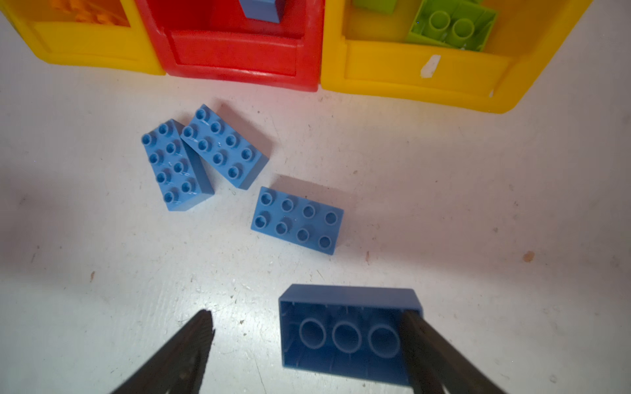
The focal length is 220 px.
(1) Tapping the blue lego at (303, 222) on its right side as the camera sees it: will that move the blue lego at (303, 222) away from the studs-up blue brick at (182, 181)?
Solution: No
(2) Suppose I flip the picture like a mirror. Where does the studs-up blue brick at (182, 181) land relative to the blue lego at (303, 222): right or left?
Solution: Right
